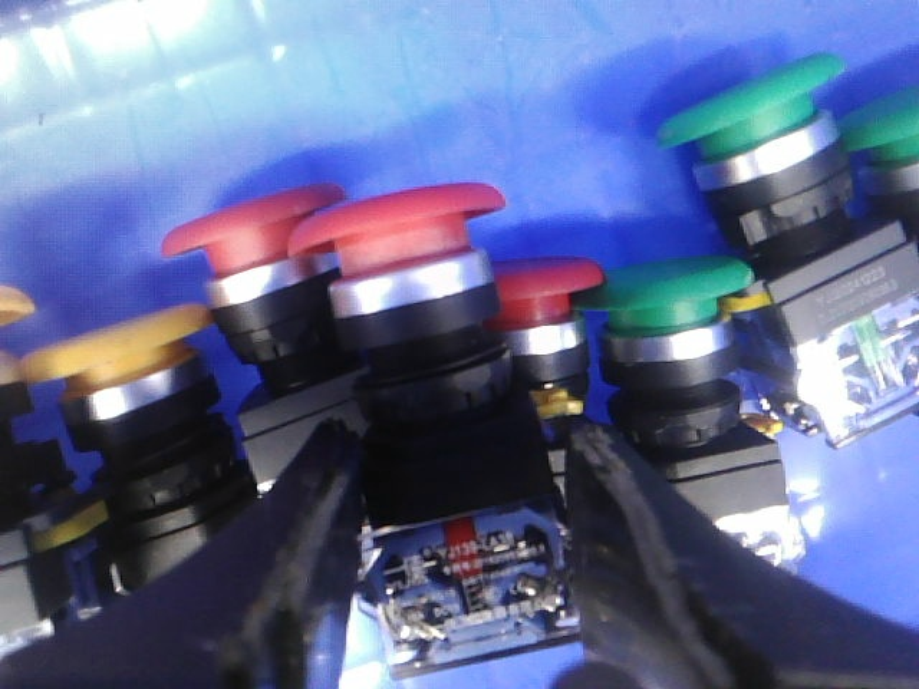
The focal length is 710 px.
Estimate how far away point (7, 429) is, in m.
0.115
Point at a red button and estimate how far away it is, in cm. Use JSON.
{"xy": [537, 287], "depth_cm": 13.5}
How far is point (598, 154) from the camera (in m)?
0.165
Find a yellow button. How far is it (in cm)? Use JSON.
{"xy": [122, 352], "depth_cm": 12.7}
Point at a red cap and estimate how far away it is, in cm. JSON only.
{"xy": [240, 237], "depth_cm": 13.1}
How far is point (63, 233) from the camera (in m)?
0.154
